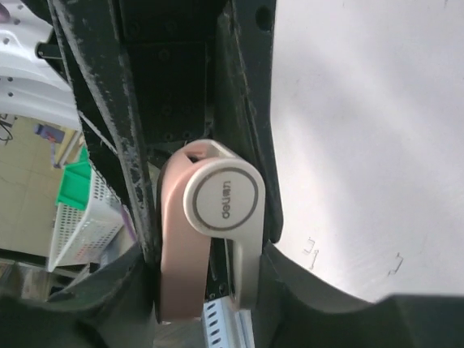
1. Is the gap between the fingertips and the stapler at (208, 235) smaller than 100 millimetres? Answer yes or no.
Yes.
